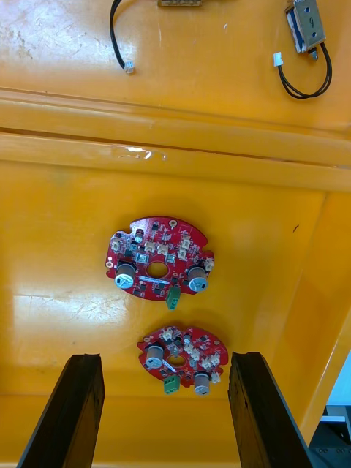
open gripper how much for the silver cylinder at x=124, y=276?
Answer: ~1.5 cm.
